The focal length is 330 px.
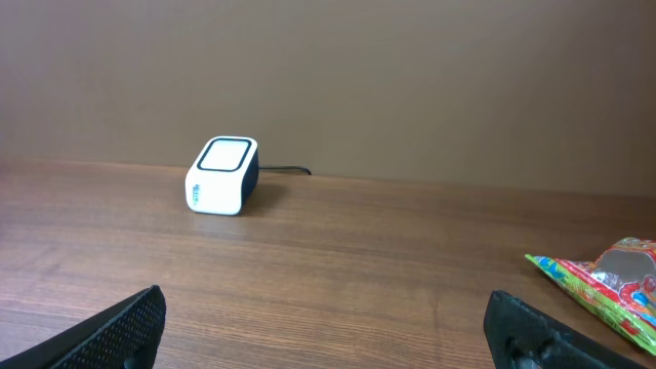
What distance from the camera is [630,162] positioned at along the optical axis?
54.5 cm

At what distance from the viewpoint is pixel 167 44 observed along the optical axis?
574 mm

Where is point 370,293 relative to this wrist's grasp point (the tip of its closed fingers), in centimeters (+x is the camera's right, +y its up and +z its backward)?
(4.9, -8.4, -26.1)

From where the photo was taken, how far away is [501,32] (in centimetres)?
49.2

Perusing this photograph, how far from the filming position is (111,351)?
0.237 feet

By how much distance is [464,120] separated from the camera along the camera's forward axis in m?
0.56

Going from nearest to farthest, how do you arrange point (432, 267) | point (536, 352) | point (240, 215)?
point (536, 352) < point (432, 267) < point (240, 215)

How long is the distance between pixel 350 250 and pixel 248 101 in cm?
33.6

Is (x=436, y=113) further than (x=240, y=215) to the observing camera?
Yes

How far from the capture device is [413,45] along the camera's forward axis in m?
0.52

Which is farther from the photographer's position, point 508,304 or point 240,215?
point 240,215

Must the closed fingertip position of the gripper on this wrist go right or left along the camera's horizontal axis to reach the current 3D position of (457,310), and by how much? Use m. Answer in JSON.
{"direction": "right", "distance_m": 0.134}

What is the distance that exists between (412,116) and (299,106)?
0.20m

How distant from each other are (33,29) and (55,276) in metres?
0.49

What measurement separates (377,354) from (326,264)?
0.425 feet

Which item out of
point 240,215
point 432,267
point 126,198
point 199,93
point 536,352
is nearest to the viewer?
point 536,352

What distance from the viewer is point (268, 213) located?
0.51 m

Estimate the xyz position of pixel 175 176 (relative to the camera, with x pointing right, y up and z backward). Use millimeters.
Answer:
(-285, 12, -634)

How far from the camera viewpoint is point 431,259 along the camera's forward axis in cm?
40.8

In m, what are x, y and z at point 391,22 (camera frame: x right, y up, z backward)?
(0.101, 0.248, -0.509)

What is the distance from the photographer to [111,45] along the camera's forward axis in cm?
58.9

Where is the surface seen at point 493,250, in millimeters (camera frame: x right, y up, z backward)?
(217, -87, -426)

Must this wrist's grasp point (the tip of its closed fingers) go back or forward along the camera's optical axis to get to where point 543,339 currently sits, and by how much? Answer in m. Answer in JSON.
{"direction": "back", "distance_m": 0.025}

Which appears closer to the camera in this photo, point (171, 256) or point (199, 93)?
point (171, 256)

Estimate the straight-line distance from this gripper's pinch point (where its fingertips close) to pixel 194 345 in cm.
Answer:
25.8

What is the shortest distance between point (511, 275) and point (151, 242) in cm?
45.2

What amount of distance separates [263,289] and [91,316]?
0.555ft
